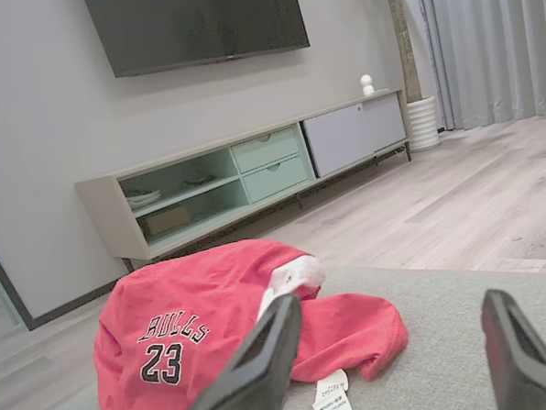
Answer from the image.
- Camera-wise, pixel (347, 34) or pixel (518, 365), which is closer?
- pixel (518, 365)
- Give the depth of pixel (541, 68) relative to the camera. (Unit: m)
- 3.19 meters
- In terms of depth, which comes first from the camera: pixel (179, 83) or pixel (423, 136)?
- pixel (179, 83)
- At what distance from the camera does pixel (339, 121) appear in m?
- 2.67 meters
